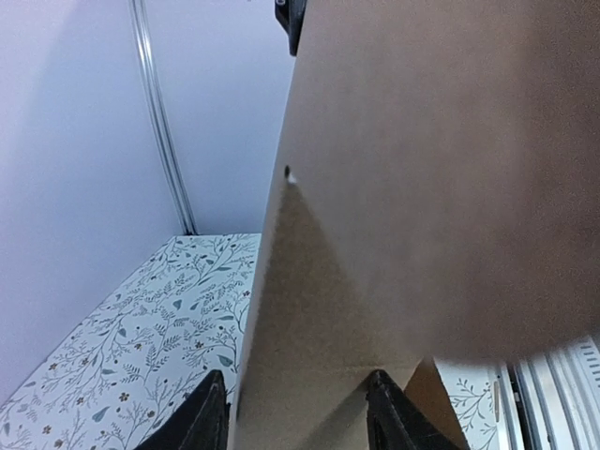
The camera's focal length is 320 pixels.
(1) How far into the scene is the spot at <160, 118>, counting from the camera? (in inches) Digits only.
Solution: 30.2
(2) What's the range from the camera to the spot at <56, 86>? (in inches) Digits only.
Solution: 18.6
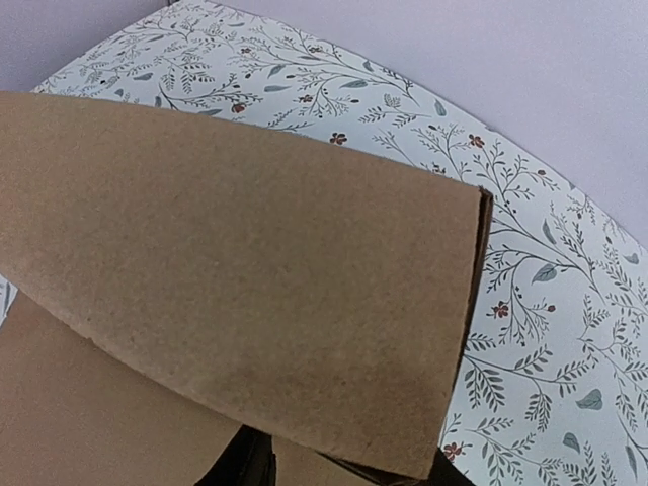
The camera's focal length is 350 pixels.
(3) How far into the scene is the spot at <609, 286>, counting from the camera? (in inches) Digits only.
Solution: 9.9
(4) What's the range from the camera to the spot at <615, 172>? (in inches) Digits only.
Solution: 10.2
